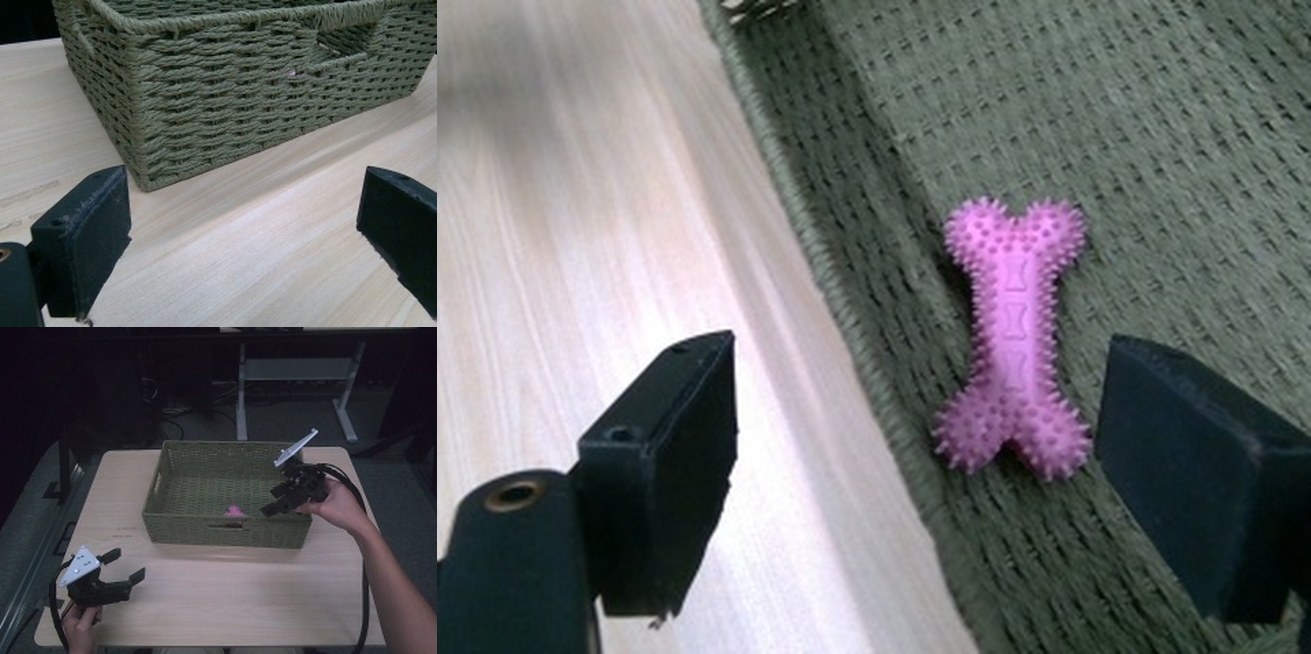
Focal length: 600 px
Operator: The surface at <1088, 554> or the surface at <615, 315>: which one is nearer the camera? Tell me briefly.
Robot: the surface at <1088, 554>
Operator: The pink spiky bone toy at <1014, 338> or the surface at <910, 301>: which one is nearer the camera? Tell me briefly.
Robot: the pink spiky bone toy at <1014, 338>
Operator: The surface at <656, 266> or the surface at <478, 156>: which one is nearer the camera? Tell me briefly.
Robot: the surface at <656, 266>
